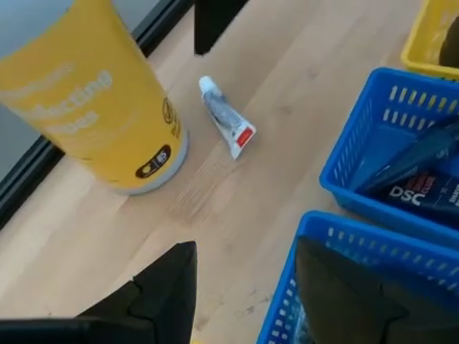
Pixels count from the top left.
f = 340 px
Is the white toothpaste tube's center x pixel coordinate less than the yellow canister's? Answer: No.
In a selfie-style mirrored version of this photo, is the yellow canister on the right side? Answer: Yes.
A helper must lay a rope straight from the camera to one object. Which requires the longest rope, the white toothpaste tube or the yellow canister? Answer: The white toothpaste tube.
Suppose a radar at the camera lens pinged once. Would the echo off the yellow canister arrive before the echo off the white toothpaste tube? Answer: Yes.
